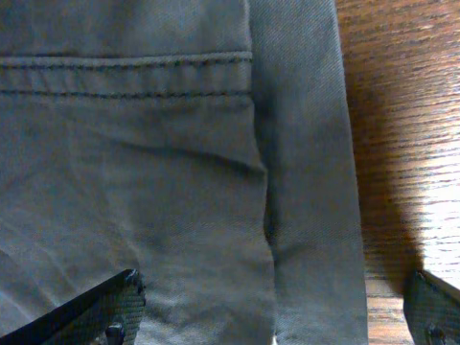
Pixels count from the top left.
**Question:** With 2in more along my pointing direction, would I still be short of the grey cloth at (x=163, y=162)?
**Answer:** No

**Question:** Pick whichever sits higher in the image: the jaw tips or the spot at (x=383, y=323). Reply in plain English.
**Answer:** In the image, the jaw tips appear higher than the spot at (x=383, y=323).

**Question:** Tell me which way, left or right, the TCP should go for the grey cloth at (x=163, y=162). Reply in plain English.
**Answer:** From the hand's current position, the grey cloth at (x=163, y=162) is to the left.

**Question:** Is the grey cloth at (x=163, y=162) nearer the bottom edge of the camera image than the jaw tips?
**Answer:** No.

